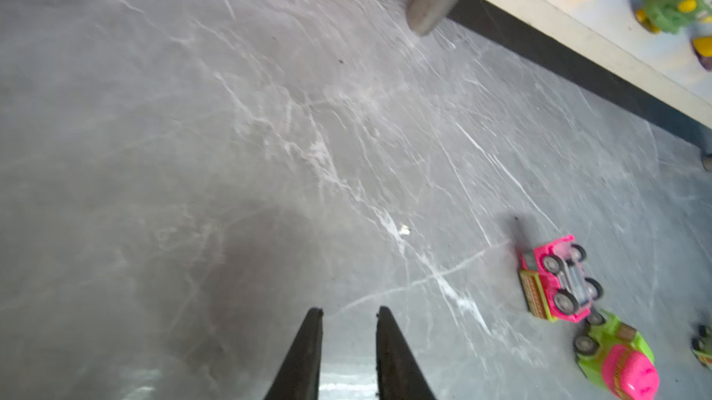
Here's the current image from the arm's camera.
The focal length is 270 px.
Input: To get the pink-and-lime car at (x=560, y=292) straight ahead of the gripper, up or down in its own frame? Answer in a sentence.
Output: In the gripper frame, the vertical direction toward the pink-and-lime car at (x=560, y=292) is down.
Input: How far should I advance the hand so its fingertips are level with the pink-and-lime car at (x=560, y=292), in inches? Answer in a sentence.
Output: In the gripper's forward direction, the gap from the tips to the pink-and-lime car at (x=560, y=292) measures 2.1 in.
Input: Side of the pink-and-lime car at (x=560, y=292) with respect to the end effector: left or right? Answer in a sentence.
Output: The lateral correction needed for the pink-and-lime car at (x=560, y=292) is to the right.
